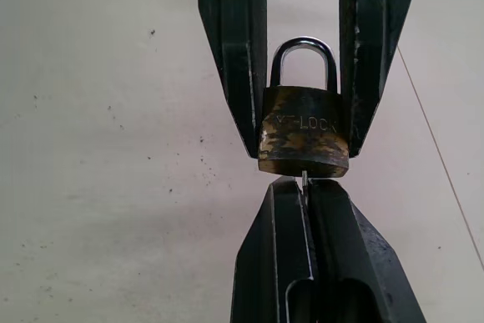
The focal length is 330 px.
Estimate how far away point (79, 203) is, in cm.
13.5
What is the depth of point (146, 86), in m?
0.166
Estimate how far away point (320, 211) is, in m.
0.071
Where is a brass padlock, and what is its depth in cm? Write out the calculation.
Location: (303, 138)
Endpoints: (263, 107), (341, 107)
Size in pixels = 341 − 263 = 78 px
Real size ≈ 2.1 cm
Distance = focal length × real size ÷ size in pixels = 330 × 2.1 ÷ 78 = 8.9 cm
